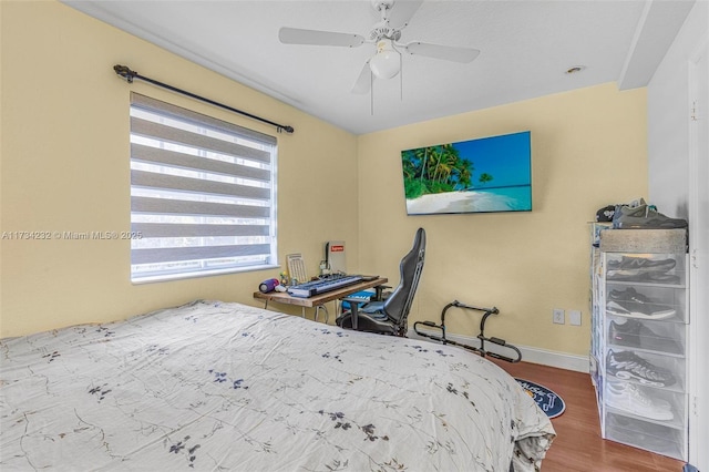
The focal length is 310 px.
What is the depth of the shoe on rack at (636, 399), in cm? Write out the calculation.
Edges: (606, 391), (673, 413)
Physical size ~ 39.8 cm
Apparent size = sqrt((673 - 606)**2 + (413 - 391)**2) = 71 px
Distance from the camera = focal length * physical size / apparent size = 310 * 39.8 / 71 = 173.8 cm
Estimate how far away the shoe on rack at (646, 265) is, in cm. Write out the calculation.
Edges: (607, 264), (674, 267)
Physical size ~ 38.5 cm
Apparent size = sqrt((674 - 607)**2 + (267 - 264)**2) = 67 px
Distance from the camera = focal length * physical size / apparent size = 310 * 38.5 / 67 = 178.1 cm
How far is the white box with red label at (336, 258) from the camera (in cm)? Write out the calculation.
Edges: (334, 240), (335, 273)
Physical size ~ 36.6 cm
Apparent size = sqrt((335 - 334)**2 + (273 - 240)**2) = 33 px
Distance from the camera = focal length * physical size / apparent size = 310 * 36.6 / 33 = 343.8 cm
